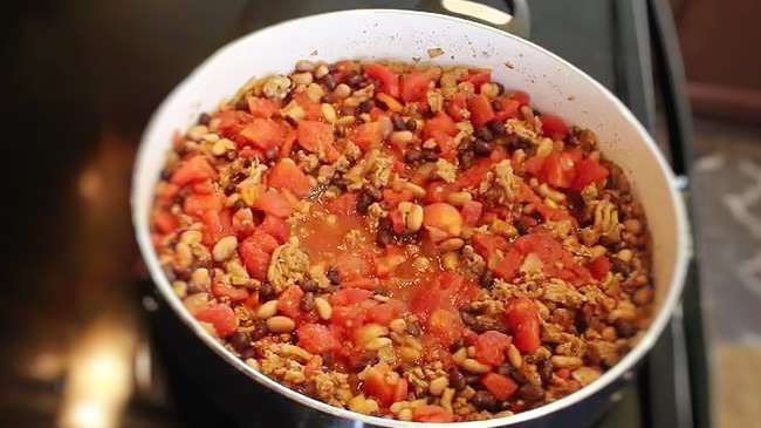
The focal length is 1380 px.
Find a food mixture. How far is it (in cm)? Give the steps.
Pixel: (404, 239)
Edges: (158, 190), (650, 292)
Apparent size = √((650 − 158)² + (292 − 190)²) = 502 px
True size ≈ 23.6 cm
Distance from the camera = focal length × true size / apparent size = 1380 × 23.6 / 502 = 64.9 cm
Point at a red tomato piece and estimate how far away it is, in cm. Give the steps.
Pixel: (523, 324)
Edges: (518, 298), (529, 352)
Apparent size = √((529 − 518)² + (352 − 298)²) = 55 px
True size ≈ 2.6 cm
Distance from the camera = focal length × true size / apparent size = 1380 × 2.6 / 55 = 65.2 cm
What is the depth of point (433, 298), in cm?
64.5
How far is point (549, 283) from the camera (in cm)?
65.4
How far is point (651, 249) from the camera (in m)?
0.658
